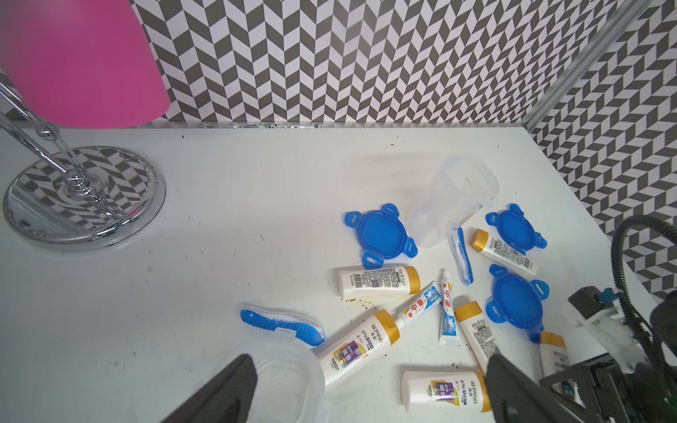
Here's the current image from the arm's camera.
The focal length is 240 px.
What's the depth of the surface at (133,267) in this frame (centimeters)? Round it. 30 cm
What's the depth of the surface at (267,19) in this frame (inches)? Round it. 14 in
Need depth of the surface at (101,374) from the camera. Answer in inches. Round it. 10 in
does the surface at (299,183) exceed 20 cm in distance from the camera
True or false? true
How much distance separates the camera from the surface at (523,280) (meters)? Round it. 0.42 m
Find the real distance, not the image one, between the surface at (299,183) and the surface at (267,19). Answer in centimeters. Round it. 23 cm
